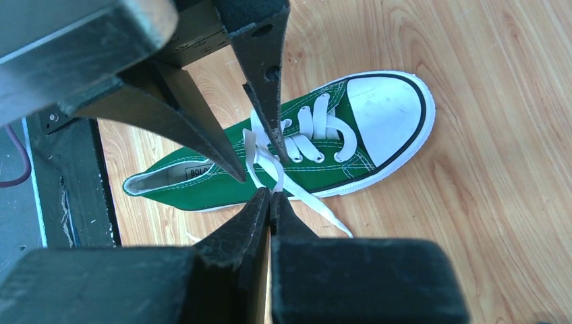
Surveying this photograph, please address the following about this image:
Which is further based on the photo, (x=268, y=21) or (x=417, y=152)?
(x=417, y=152)

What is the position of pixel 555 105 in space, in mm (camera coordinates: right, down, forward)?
(200, -40, 211)

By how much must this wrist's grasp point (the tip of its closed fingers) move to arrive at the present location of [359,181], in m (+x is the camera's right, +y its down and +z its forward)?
(0.067, -0.001, 0.083)

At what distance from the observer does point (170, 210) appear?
12.91 inches

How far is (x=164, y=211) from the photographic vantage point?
33.1 centimetres

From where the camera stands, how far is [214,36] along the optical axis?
125mm

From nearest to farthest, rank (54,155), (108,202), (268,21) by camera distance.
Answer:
(268,21), (108,202), (54,155)

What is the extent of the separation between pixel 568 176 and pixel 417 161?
99 millimetres

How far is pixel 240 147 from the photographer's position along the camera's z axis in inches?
9.92

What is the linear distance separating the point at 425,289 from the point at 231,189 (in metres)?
0.23

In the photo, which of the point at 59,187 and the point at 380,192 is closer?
the point at 380,192

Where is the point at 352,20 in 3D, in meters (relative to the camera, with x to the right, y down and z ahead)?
(0.064, -0.129, 0.267)

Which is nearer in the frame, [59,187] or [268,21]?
[268,21]

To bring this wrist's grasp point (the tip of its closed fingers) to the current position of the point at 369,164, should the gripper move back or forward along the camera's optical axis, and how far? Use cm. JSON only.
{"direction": "forward", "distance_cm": 7.2}

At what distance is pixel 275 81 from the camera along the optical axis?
0.13 m

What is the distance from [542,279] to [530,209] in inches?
1.98

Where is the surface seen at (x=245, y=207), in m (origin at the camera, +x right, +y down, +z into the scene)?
(-0.015, 0.019, 0.117)

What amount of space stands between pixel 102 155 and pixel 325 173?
0.30 metres

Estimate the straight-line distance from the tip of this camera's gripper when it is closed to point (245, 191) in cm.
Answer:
10.7

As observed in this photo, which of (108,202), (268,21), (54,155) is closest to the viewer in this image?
(268,21)

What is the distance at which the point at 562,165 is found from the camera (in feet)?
0.68

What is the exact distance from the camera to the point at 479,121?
0.23 m

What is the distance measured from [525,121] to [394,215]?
0.12m

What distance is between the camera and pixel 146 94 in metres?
0.10

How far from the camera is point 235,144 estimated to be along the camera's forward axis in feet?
0.82

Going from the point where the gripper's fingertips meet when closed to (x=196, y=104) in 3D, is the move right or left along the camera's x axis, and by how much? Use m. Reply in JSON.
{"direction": "left", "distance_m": 0.037}

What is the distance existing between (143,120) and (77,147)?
35.2 centimetres
